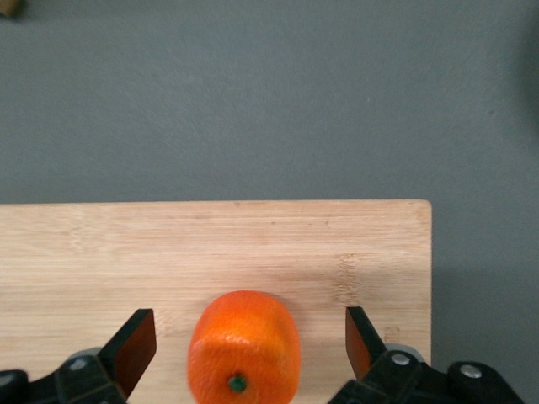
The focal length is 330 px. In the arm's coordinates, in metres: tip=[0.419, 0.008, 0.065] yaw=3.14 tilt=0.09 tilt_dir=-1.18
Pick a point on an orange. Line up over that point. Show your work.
Orange: at (244, 358)
Where the gripper would land: (253, 320)
Offset right in the image ≈ -0.003 m
Offset up in the image ≈ -0.014 m
Image right, in the arm's axes = (cos(yaw), sin(yaw)) = (cos(3.14), sin(3.14)) = (-1.000, 0.002)
Image up, in the arm's axes = (-sin(yaw), cos(yaw)) = (-0.002, -1.000)
Move = offset right × image right + offset up × image up = -0.003 × (-1.000, 0.002) + (-0.014) × (-0.002, -1.000) = (0.003, 0.014) m
New position = tip + move = (0.419, 0.008) + (0.003, 0.014) = (0.422, 0.022) m
Distance to move = √(0.003² + 0.014²) = 0.014 m
Lined up before the move (within 0.02 m)? 0.014 < 0.02, so yes
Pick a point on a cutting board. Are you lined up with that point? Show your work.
Cutting board: at (82, 264)
Where the gripper would land: (253, 320)
Offset right in the image ≈ -0.121 m
Offset up in the image ≈ 0.024 m
Image right, in the arm's axes = (cos(yaw), sin(yaw)) = (cos(3.14), sin(3.14)) = (-1.000, 0.002)
Image up, in the arm's axes = (-sin(yaw), cos(yaw)) = (-0.002, -1.000)
Move = offset right × image right + offset up × image up = -0.121 × (-1.000, 0.002) + 0.024 × (-0.002, -1.000) = (0.121, -0.024) m
New position = tip + move = (0.419, 0.008) + (0.121, -0.024) = (0.540, -0.016) m
Distance to move = √(0.121² + (-0.024)²) = 0.123 m
Lined up (within 0.02 m)? 0.123 ≥ 0.02, so no
